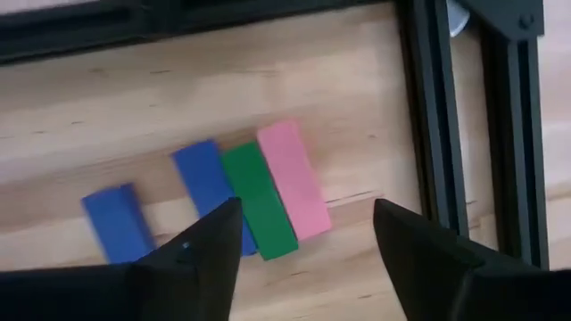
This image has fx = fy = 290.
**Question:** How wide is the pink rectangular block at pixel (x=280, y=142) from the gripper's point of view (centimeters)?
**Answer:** 2.5 centimeters

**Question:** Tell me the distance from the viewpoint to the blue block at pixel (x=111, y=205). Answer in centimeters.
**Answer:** 17.4 centimeters

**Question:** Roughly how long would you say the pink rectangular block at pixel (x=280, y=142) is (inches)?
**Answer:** 3.0 inches

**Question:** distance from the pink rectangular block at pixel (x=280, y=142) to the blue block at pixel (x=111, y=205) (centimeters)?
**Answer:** 11.0 centimeters

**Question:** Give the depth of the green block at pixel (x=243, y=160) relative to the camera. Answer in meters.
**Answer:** 0.179 meters

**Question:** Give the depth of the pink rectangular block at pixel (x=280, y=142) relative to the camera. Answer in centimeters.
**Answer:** 18.5 centimeters

